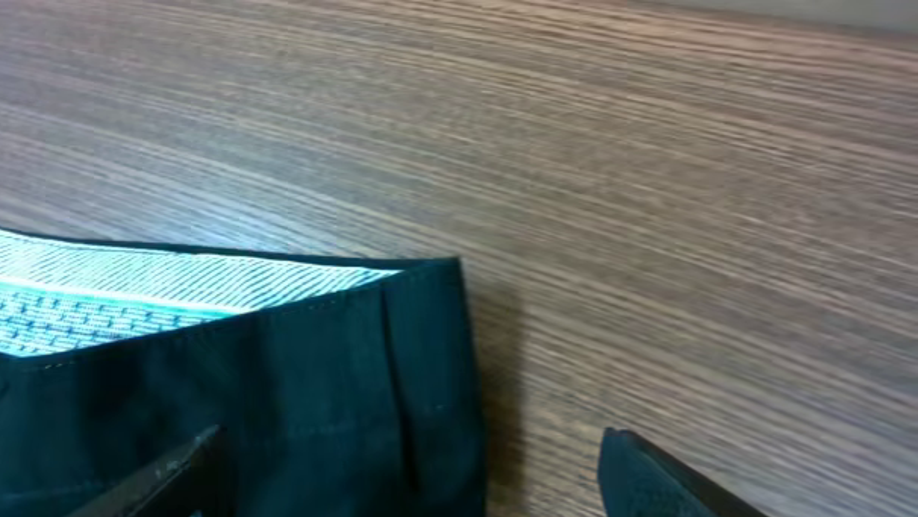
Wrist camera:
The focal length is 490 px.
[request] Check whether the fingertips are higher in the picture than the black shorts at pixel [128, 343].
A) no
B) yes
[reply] A) no
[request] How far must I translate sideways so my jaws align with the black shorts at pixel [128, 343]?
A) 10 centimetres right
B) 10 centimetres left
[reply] B) 10 centimetres left
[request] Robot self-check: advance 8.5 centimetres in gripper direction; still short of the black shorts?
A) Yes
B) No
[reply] B) No
